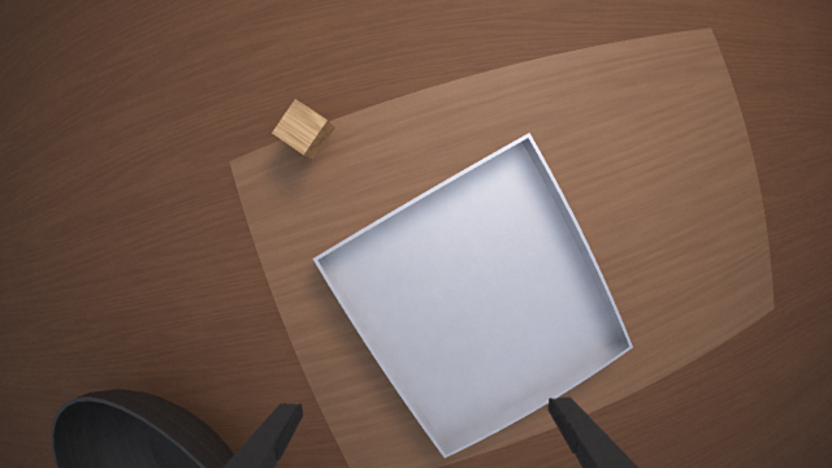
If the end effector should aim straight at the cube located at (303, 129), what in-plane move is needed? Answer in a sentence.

Jog 0.072 m to the left and 0.117 m up.

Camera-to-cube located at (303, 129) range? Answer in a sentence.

I'd say 0.229 m.

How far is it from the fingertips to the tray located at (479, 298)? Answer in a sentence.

I'd put it at 0.136 m.

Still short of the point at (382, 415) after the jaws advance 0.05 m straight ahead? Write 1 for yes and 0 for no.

1

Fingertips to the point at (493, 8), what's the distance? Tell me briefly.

About 0.257 m straight-line.

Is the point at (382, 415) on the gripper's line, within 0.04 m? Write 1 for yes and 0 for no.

0

